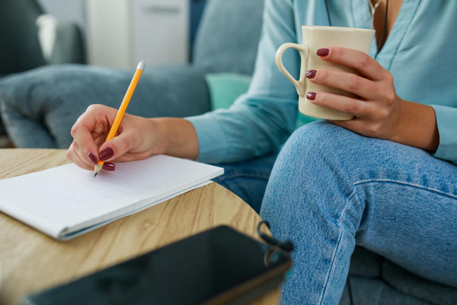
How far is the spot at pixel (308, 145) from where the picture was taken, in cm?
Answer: approx. 63.6 centimeters
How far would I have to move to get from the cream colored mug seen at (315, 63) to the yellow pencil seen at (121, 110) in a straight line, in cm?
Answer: approx. 24.1 centimeters
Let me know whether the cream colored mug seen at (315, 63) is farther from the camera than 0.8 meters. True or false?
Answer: false
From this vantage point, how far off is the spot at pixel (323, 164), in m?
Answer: approx. 0.620 meters
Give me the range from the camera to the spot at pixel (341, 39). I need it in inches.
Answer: approx. 23.8 inches
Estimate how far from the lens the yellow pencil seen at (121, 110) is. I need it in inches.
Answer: approx. 26.3 inches
